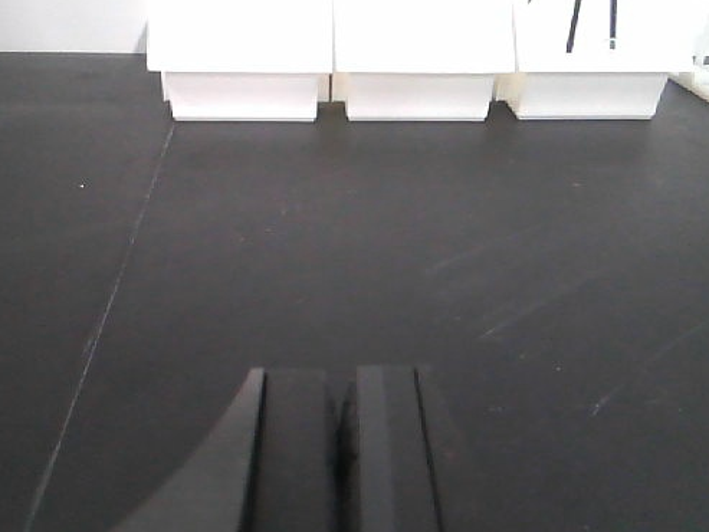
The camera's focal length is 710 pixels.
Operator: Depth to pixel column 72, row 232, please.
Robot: around 0.462m
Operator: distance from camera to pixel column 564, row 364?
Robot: around 0.369m
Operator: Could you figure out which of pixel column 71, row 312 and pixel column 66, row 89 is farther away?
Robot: pixel column 66, row 89
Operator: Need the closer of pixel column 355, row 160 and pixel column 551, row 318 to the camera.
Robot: pixel column 551, row 318
